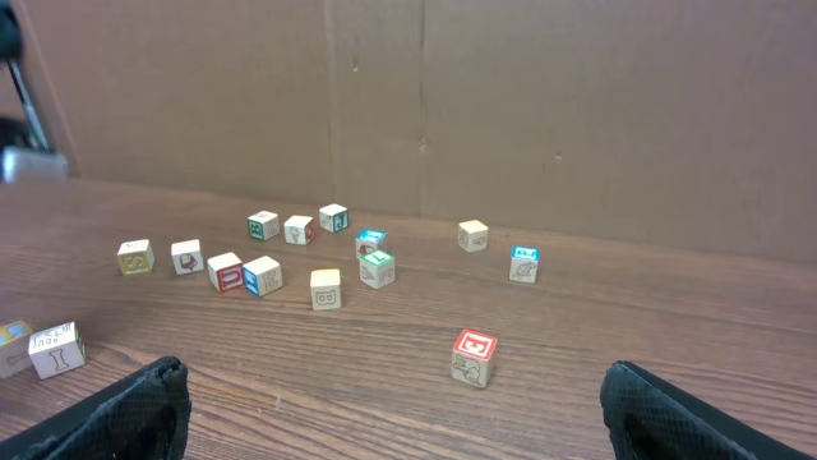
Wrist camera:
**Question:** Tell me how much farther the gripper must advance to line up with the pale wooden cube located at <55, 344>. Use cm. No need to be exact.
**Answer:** About 19 centimetres

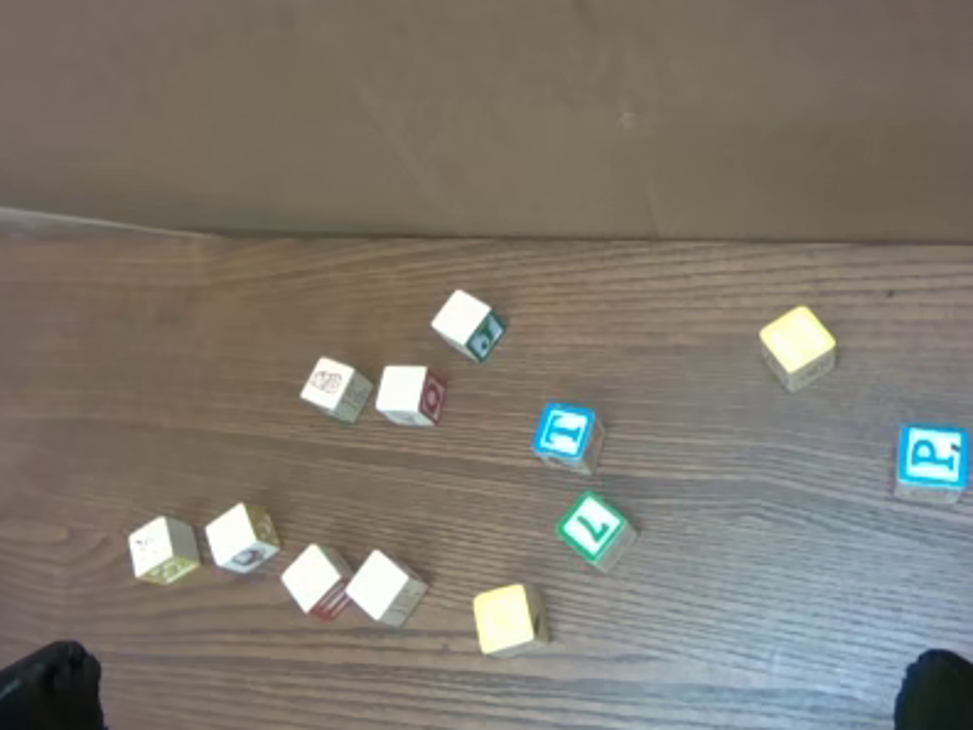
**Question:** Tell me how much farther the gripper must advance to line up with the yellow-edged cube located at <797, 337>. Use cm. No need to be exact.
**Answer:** About 33 centimetres

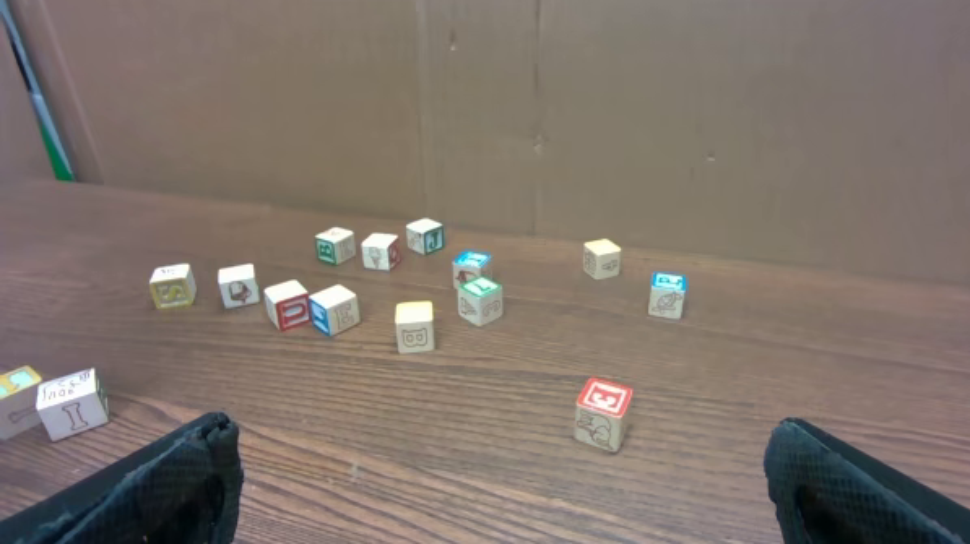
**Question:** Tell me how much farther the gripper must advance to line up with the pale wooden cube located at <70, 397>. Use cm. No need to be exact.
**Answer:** About 19 centimetres

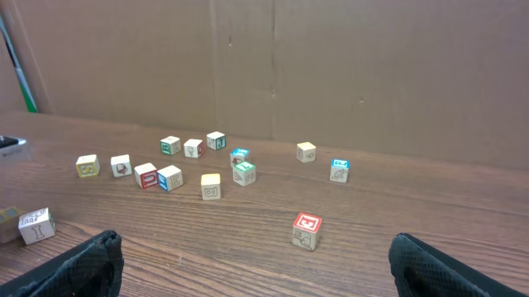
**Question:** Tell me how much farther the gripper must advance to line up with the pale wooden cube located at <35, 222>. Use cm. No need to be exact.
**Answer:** About 19 centimetres

